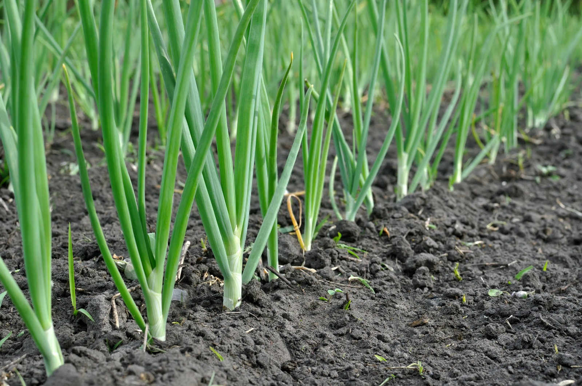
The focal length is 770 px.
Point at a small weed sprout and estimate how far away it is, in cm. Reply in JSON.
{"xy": [72, 282], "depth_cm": 75.0}
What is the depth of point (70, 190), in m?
1.19
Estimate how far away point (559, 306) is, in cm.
86.5
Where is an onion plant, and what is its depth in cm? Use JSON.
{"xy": [472, 97], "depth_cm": 119.4}
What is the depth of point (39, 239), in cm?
62.7
